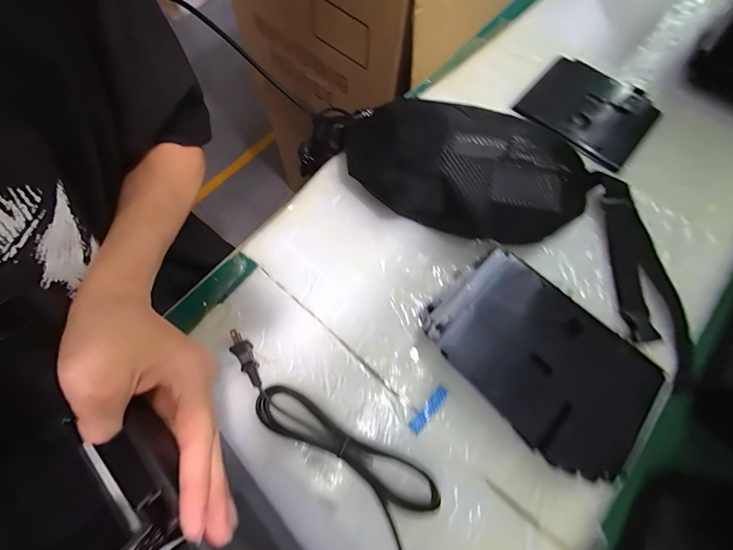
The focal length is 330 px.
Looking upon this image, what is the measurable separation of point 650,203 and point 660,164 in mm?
58

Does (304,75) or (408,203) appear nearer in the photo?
(408,203)

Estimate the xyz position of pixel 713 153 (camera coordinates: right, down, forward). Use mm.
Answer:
(433, -152, 415)

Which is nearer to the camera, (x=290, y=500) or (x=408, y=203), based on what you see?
(x=290, y=500)

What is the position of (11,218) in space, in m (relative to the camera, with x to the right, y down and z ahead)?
(-0.200, -0.032, 0.187)

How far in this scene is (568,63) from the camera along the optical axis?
461mm

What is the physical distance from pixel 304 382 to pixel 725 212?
53.9 centimetres

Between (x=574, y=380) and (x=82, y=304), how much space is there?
0.363 meters

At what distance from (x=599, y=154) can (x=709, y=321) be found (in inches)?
8.63

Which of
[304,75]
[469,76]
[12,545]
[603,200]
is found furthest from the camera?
[304,75]

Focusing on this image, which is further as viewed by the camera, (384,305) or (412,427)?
(384,305)

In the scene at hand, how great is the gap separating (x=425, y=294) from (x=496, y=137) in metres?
0.170

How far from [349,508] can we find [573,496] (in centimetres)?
19.7

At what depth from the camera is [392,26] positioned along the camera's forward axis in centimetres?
41.6

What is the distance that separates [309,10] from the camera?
492mm

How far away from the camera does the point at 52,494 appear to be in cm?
30.4

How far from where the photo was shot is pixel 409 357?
1.088 feet

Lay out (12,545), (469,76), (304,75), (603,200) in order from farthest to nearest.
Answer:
(304,75) > (469,76) > (603,200) > (12,545)

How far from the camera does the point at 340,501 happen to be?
0.291m

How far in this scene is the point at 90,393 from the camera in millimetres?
166

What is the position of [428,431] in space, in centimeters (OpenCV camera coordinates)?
(5.8, 14.5, 30.8)

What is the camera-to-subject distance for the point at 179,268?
35.4 cm

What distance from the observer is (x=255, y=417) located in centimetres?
30.4
